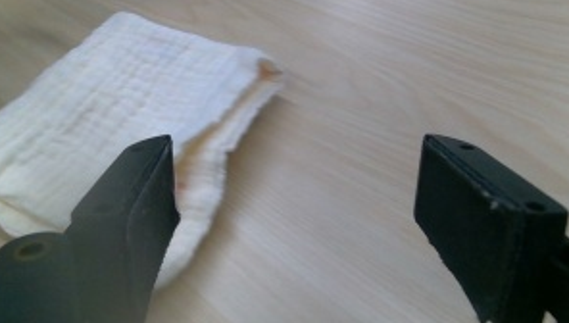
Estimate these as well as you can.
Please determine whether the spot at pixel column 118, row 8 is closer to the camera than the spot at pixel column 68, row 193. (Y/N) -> N
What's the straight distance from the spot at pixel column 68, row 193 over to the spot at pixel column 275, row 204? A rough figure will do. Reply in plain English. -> The estimated distance from the spot at pixel column 275, row 204 to the spot at pixel column 68, row 193 is 11cm.
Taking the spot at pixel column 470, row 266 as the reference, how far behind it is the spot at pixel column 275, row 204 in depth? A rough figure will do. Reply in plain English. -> The spot at pixel column 275, row 204 is more remote from the camera than the spot at pixel column 470, row 266 by 11cm.
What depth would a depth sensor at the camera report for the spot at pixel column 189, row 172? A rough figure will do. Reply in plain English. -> The spot at pixel column 189, row 172 sits 20cm from the camera.
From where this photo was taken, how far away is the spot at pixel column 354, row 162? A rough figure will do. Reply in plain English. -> The scene depth at the spot at pixel column 354, row 162 is 21cm.
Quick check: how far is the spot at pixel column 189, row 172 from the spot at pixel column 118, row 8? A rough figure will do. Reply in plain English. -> The distance of the spot at pixel column 189, row 172 from the spot at pixel column 118, row 8 is about 19cm.
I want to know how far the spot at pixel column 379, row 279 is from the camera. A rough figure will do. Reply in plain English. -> Along the camera's viewing axis, the spot at pixel column 379, row 279 is 17cm out.
